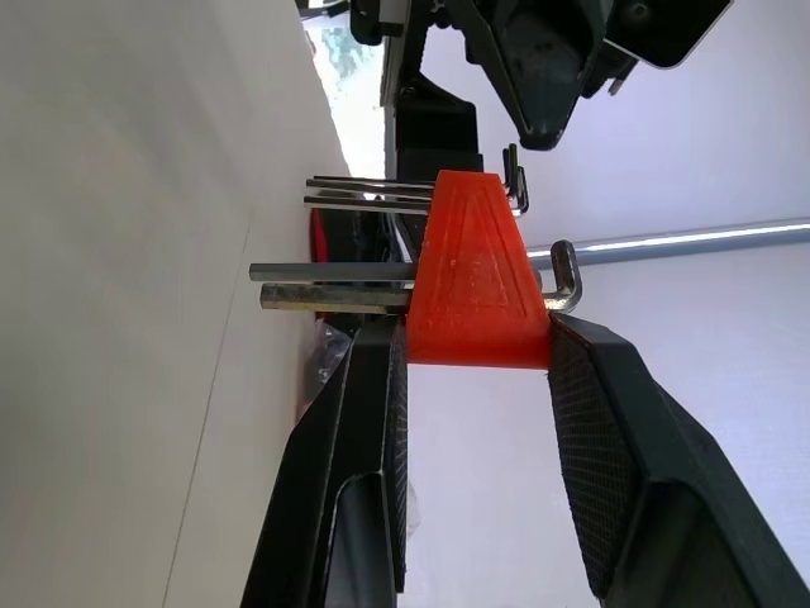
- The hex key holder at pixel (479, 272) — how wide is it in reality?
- 0.024 m.
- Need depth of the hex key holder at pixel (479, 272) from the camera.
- 0.102 m.
